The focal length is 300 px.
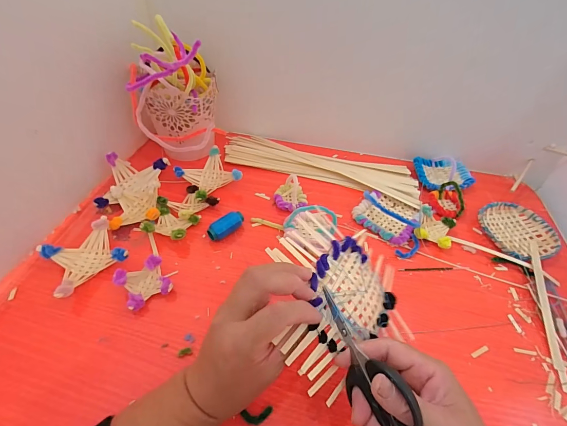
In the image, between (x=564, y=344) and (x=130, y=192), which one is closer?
(x=564, y=344)

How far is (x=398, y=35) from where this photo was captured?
0.558m

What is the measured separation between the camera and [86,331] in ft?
1.111

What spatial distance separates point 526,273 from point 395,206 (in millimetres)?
200

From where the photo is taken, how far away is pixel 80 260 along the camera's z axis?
392 mm

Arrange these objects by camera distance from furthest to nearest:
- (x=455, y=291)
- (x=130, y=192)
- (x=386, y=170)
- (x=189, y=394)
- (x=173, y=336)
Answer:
(x=386, y=170), (x=130, y=192), (x=455, y=291), (x=173, y=336), (x=189, y=394)

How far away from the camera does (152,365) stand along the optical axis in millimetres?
320

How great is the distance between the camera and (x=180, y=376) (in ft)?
0.835

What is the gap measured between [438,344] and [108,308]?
1.305 feet

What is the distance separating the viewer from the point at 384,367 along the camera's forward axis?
21.7cm

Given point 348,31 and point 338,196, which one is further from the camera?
point 348,31

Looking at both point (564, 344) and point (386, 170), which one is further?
point (386, 170)

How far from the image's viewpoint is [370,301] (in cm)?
28.6

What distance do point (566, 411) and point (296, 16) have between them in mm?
721

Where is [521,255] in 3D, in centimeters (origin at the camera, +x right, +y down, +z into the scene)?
(35.4, 6.3, 44.6)

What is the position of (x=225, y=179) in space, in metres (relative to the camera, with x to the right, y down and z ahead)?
(-0.098, -0.056, 0.512)

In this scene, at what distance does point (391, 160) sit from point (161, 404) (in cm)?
52.5

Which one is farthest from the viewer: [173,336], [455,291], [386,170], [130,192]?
[386,170]

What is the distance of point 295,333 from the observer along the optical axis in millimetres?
252

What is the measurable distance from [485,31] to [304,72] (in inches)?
14.05

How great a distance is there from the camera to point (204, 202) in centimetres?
46.7

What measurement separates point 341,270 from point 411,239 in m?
0.217

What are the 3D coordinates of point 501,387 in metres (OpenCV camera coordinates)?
(0.239, 0.191, 0.330)
